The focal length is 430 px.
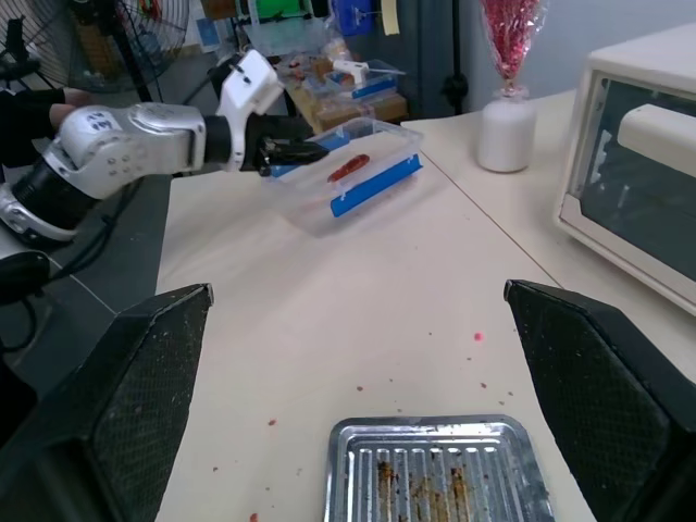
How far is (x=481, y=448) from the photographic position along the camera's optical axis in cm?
28.6

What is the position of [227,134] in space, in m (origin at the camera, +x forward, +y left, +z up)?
(0.412, 0.109, 0.119)

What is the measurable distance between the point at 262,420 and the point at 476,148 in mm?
511

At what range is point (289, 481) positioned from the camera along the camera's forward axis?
0.287 metres

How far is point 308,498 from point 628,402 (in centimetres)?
25.9

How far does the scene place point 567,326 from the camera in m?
0.080

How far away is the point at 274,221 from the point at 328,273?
13.5 centimetres

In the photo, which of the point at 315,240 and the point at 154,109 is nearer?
the point at 154,109

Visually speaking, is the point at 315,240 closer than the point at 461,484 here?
No

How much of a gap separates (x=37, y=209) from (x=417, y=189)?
1.369 feet

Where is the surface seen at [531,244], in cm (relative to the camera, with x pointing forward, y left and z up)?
(45.6, -20.0, 1.6)

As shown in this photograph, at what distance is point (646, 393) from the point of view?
6.0 centimetres

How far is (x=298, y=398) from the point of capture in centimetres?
33.9

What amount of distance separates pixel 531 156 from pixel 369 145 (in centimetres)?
23.4

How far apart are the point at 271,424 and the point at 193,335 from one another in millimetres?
259

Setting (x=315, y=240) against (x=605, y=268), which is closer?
(x=605, y=268)

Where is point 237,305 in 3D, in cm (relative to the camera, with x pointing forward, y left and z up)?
(43.2, 10.5, -4.6)

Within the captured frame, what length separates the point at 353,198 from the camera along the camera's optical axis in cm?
49.4

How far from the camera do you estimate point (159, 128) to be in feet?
1.217

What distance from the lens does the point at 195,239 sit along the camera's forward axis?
0.536 m

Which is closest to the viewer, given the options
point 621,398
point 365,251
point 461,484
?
point 621,398

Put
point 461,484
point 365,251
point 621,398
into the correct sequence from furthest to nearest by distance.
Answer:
point 365,251 → point 461,484 → point 621,398

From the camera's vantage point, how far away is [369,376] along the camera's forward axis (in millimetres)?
348
